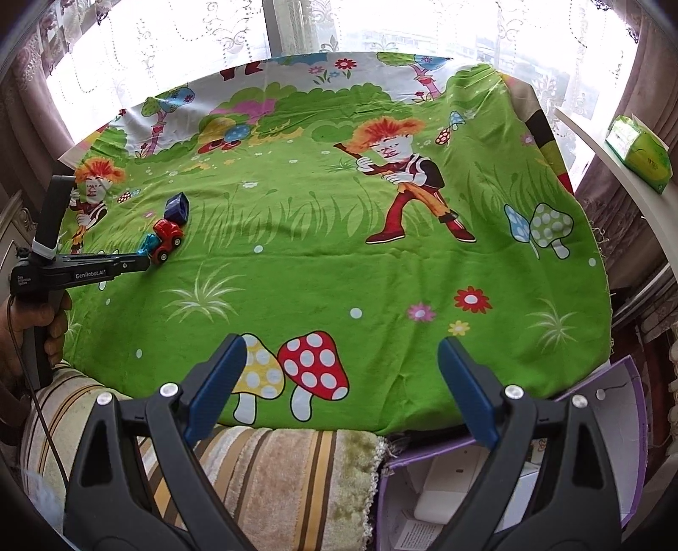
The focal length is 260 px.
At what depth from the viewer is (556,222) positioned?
217 millimetres

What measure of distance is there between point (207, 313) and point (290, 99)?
429mm

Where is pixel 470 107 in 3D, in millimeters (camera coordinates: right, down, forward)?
(188, -230, 302)

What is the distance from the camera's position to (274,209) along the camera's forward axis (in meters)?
0.30

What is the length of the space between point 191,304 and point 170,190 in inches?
9.84

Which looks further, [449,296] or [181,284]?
[181,284]

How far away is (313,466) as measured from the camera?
0.12 m

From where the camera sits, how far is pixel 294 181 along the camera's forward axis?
334 mm

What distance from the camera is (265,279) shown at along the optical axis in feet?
0.80

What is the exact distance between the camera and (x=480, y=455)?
17.4cm

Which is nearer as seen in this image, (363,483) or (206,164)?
(363,483)

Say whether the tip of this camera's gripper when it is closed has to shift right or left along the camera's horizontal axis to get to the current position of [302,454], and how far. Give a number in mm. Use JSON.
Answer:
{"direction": "left", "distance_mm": 26}

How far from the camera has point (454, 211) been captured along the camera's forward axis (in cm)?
28.4

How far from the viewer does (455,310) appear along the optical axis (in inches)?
8.25

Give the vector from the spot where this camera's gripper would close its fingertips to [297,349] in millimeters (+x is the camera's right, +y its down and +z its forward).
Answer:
(-38, 33, 72)

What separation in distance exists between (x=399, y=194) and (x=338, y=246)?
107 mm

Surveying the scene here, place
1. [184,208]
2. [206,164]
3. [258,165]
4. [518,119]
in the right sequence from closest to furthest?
[518,119] → [184,208] → [258,165] → [206,164]

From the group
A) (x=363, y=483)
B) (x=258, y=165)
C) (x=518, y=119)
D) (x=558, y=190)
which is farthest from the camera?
(x=258, y=165)

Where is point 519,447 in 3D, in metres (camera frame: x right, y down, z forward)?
(0.045, 0.047, 0.042)

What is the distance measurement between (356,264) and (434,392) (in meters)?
0.14

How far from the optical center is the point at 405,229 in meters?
0.27

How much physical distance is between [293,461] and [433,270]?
0.650 feet

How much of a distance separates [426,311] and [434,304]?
0.01 meters

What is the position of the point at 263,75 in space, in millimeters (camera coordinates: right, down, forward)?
(-172, -407, 437)

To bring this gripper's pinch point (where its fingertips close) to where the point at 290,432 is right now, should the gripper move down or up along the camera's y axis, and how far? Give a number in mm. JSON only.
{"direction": "down", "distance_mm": 79}

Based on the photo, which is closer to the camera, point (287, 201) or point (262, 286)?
point (262, 286)

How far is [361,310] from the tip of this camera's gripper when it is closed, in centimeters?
9.0
